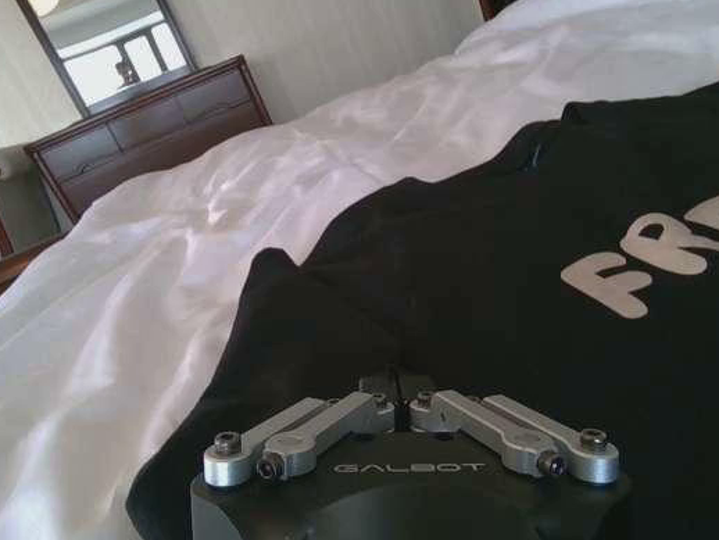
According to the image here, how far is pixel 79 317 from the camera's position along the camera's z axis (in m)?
0.488

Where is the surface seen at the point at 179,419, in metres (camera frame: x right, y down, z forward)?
(-0.087, 0.072, 0.265)

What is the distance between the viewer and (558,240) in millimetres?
288

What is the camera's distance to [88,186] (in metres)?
2.731

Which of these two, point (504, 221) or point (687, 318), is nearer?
point (687, 318)

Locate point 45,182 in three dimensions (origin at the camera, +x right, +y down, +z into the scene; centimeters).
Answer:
(-155.8, -43.4, 269.9)

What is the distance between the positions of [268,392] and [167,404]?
7.9cm

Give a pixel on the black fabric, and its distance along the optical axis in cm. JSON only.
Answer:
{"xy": [500, 267], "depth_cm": 28.2}

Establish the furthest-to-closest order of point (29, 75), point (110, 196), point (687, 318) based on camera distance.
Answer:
point (29, 75) > point (110, 196) > point (687, 318)

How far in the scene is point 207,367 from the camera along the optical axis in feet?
1.009

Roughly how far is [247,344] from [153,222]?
1.824 ft

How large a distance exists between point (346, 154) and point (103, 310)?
1.113 ft

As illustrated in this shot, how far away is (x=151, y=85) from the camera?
307.4cm

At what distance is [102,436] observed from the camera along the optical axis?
0.916 feet

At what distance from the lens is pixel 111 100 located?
303.0 cm

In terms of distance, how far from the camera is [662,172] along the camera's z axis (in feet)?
1.023

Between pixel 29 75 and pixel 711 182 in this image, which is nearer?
pixel 711 182

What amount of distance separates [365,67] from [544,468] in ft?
11.489
